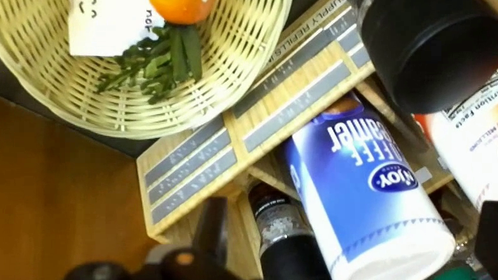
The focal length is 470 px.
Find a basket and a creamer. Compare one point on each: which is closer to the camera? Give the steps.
Basket: at (250, 67), depth: about 31.3 cm
Creamer: at (370, 199), depth: about 27.6 cm
Compare the depths: 27.6 < 31.3
Closer to the camera: creamer
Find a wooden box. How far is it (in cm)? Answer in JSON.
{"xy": [301, 79], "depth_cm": 32.7}
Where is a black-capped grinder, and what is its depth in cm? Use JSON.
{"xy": [428, 34], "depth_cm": 20.6}
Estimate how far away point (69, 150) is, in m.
0.352
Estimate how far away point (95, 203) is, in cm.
33.9
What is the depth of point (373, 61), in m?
0.239
